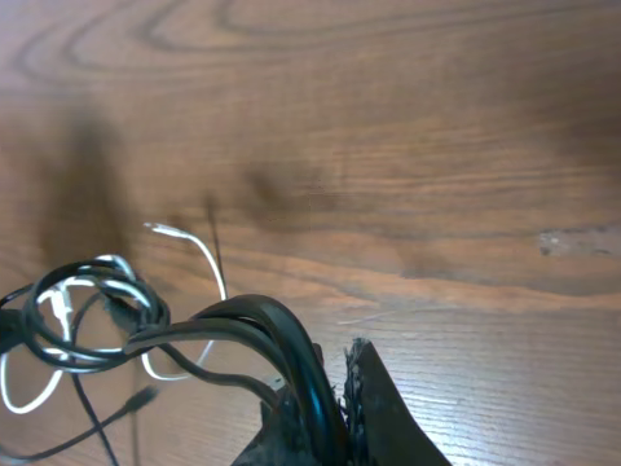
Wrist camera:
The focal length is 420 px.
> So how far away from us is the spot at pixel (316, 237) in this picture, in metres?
Its depth is about 0.308 metres.
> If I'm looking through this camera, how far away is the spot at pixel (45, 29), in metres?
The depth is 0.480 metres.
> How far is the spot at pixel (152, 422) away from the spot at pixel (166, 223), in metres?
Approximately 0.167 metres.
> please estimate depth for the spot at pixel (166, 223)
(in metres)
That's 0.371 metres.
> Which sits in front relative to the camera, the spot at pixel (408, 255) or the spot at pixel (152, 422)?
Pretty sure it's the spot at pixel (408, 255).
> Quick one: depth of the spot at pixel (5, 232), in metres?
Close to 0.468 metres.
